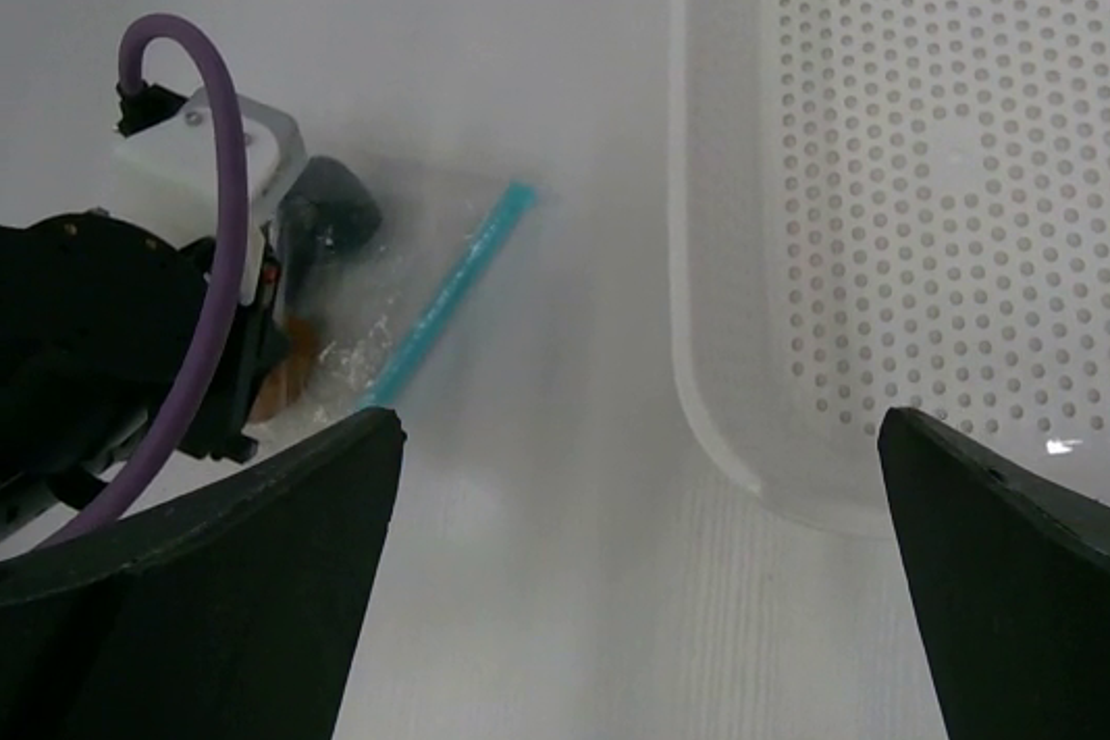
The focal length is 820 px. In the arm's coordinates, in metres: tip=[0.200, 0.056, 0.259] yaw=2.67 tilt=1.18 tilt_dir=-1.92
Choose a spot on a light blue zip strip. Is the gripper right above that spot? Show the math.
Light blue zip strip: pixel (518, 198)
Spot straight below the gripper: (774, 489)
Gap right in the picture: about -0.148 m
Gap up in the picture: about 0.169 m
Picture right, in the arm's axes = (cos(yaw), sin(yaw)) = (cos(2.67), sin(2.67)) = (-0.891, 0.454)
Picture up, in the arm's axes = (-sin(yaw), cos(yaw)) = (-0.454, -0.891)
Move = gap right * picture right + gap up * picture up = -0.148 * (-0.891, 0.454) + 0.169 * (-0.454, -0.891) = (0.055, -0.218) m
Goal = tip + move = (0.200, 0.056) + (0.055, -0.218) = (0.255, -0.162) m
Length of the move = sqrt(0.055^2 + (-0.218)^2) = 0.225 m
Lined up (within 0.02 m)? 0.225 >= 0.02, so no
